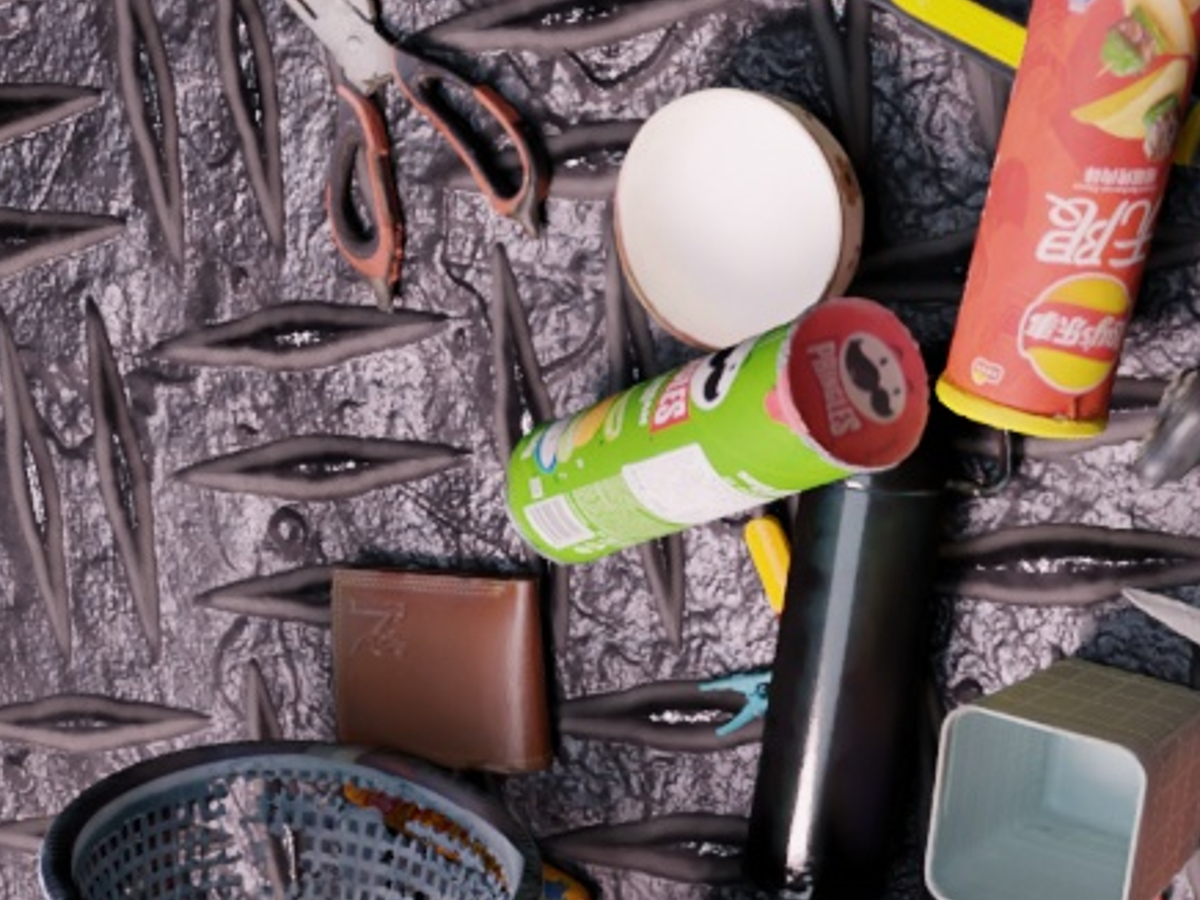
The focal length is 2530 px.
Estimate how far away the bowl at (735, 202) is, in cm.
110.3
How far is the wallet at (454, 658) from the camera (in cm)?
126.2
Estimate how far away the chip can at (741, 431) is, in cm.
108.9
